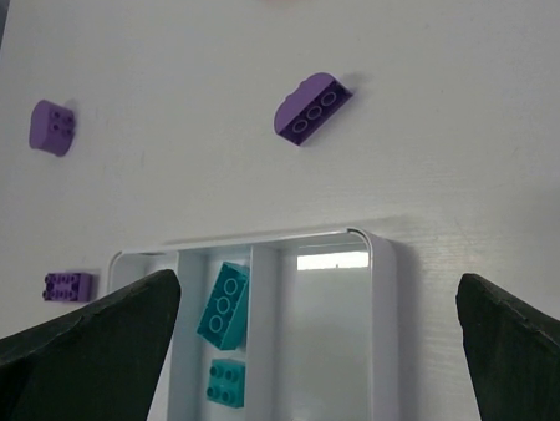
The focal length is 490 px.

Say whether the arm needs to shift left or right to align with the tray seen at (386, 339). right
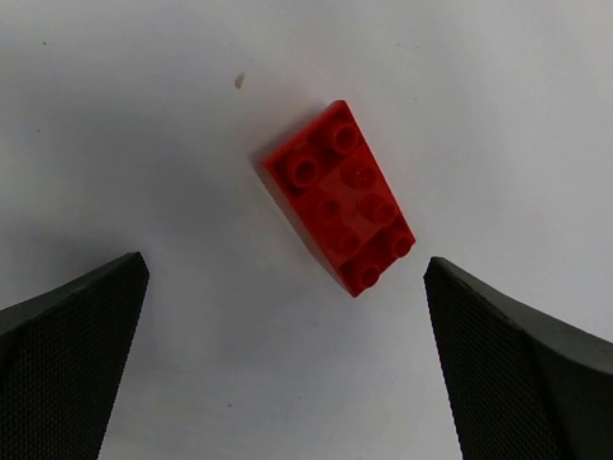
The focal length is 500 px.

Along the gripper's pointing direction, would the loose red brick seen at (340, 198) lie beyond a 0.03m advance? no
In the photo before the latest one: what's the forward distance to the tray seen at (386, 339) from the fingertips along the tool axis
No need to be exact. 0.07m
